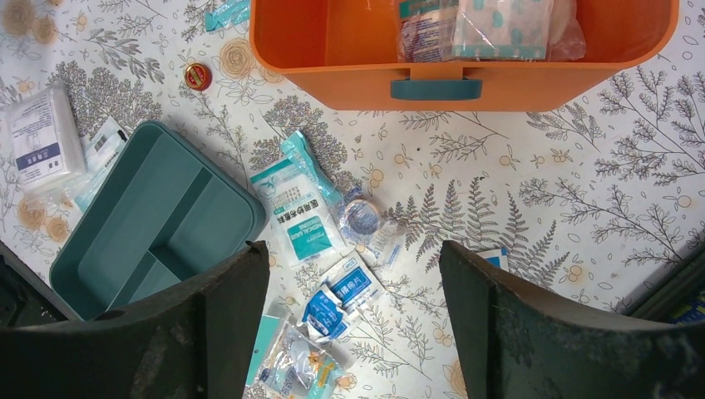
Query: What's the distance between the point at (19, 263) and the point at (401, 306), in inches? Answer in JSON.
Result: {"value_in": 17.5}
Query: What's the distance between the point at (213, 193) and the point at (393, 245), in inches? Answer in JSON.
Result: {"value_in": 7.3}
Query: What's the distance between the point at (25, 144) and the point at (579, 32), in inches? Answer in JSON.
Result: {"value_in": 21.0}
